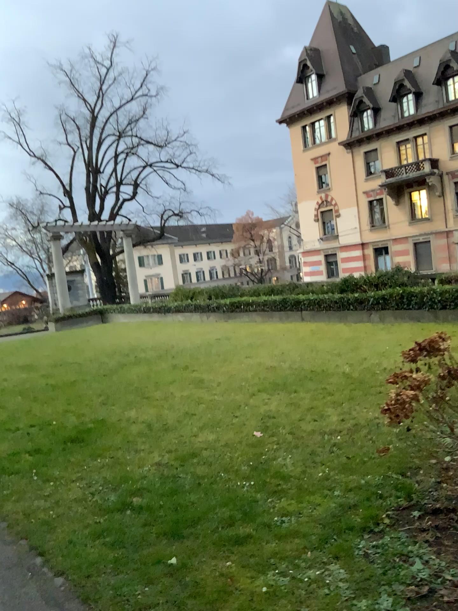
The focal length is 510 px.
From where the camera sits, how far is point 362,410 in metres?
4.81

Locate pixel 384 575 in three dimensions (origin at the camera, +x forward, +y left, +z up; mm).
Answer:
(2387, -733, -1297)

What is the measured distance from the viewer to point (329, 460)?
12.4 ft

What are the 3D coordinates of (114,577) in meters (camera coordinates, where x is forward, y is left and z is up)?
(2.64, 0.59, -1.45)

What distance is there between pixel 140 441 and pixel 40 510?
52.3 inches

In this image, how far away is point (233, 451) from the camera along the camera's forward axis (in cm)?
430

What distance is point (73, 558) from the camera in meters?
2.90

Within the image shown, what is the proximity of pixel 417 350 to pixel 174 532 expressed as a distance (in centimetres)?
184

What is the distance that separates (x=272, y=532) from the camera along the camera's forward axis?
9.50ft

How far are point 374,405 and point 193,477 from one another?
2.03 m

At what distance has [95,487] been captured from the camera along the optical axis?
3.89 metres

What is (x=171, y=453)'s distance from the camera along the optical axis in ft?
14.5

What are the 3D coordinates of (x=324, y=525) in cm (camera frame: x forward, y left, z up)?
(289, -55, -129)

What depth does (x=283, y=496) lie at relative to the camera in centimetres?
333

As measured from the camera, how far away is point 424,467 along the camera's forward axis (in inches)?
115
